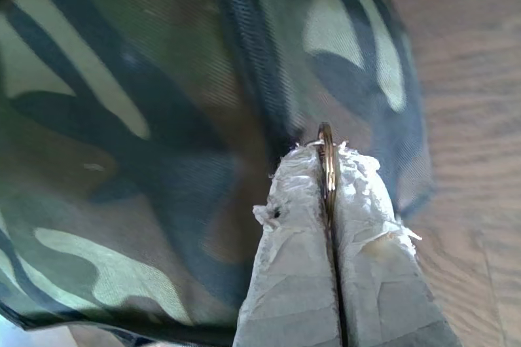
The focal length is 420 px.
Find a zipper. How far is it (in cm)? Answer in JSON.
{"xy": [252, 48], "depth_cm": 14.8}
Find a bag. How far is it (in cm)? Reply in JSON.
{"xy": [162, 63], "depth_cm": 16.3}
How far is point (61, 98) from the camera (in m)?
0.20
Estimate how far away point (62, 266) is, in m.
0.26
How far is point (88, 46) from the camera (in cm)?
17.9
